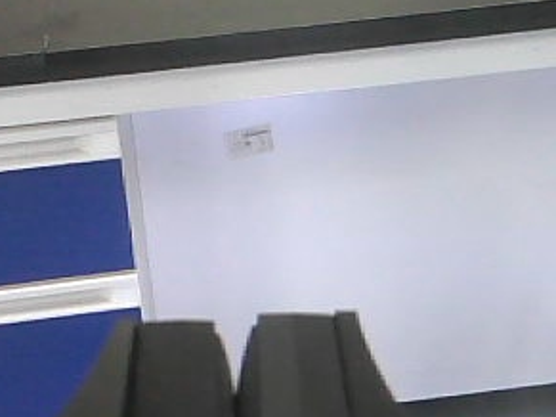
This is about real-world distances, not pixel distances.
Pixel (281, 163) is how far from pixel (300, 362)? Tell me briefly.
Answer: Somewhere around 107.5 centimetres.
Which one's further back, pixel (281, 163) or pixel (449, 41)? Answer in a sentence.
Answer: Pixel (281, 163) is further away.
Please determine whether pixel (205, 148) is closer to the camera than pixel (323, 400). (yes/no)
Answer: No.
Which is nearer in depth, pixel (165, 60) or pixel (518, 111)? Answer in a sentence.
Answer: Pixel (165, 60) is the nearer one.
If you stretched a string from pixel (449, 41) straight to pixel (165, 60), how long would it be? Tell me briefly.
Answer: Close to 21.1 centimetres.
